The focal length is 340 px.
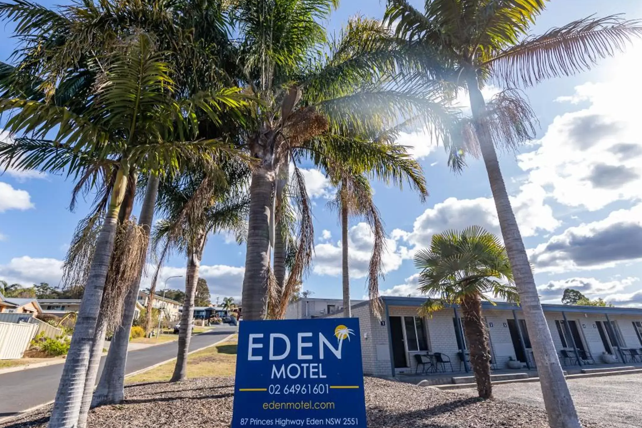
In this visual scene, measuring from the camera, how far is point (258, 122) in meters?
6.35

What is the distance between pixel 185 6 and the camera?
6.15 metres

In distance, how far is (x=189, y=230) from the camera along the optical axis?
22.2 ft

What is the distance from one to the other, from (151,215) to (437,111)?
6387 mm

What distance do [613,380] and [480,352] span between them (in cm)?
942

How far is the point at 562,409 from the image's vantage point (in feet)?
16.3

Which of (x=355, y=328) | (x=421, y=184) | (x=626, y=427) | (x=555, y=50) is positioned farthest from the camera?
(x=421, y=184)

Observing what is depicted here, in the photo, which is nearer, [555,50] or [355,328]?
[355,328]

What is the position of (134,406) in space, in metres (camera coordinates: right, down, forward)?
(-3.85, 3.96, 6.73)

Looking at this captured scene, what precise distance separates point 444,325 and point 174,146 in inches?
601

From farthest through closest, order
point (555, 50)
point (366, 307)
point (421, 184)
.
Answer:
point (366, 307), point (421, 184), point (555, 50)

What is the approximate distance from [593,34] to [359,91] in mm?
4363

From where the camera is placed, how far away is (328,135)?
7912 millimetres

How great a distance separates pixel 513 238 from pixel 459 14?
453cm

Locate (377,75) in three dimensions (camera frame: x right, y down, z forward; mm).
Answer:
(1192, -2935, 7360)

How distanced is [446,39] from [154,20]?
17.7 feet

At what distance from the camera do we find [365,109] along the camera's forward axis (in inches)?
279

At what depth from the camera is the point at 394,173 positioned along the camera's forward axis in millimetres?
8594

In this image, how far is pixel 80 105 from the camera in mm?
4989

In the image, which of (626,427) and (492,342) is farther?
(492,342)

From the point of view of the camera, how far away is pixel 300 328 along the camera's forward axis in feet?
15.1

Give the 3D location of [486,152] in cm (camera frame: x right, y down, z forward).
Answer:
(315, -116, 659)

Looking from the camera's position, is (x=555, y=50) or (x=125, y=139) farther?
(x=555, y=50)
